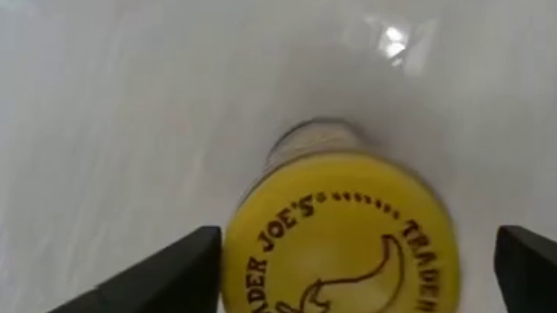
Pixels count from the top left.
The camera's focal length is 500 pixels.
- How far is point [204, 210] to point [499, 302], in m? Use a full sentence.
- Taking depth into account, point [204, 210] and point [499, 302] are 0.132 meters apart.
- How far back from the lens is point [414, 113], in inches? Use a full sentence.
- The camera is separated from point [414, 113] by 7.9 inches.
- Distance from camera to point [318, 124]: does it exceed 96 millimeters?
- Yes
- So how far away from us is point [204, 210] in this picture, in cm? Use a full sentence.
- From where the picture was taken, point [204, 210] is about 21.1 centimeters away.
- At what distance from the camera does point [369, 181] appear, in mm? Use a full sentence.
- The z-distance from the camera to point [369, 181] is 91 millimeters.
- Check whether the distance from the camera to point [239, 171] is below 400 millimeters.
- Yes
